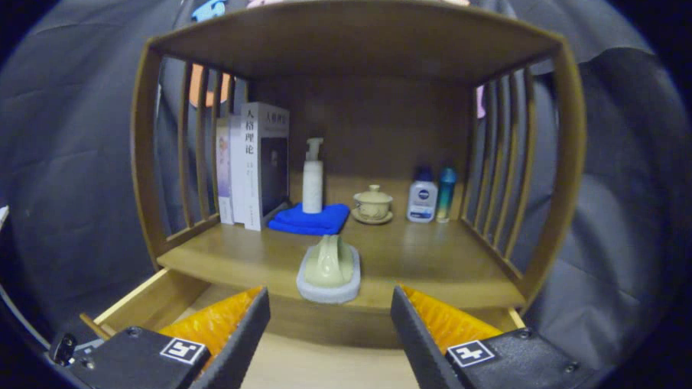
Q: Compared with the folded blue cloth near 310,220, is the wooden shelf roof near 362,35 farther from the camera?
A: No.
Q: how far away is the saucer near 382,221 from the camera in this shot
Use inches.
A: Close to 20.0 in.
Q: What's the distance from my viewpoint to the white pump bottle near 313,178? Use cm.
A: About 53.3 cm.
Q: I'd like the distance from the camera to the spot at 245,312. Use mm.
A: I'd say 105 mm.
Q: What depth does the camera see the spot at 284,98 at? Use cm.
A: The spot at 284,98 sits about 54.3 cm away.
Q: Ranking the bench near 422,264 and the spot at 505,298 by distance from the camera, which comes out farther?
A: The bench near 422,264 is further.
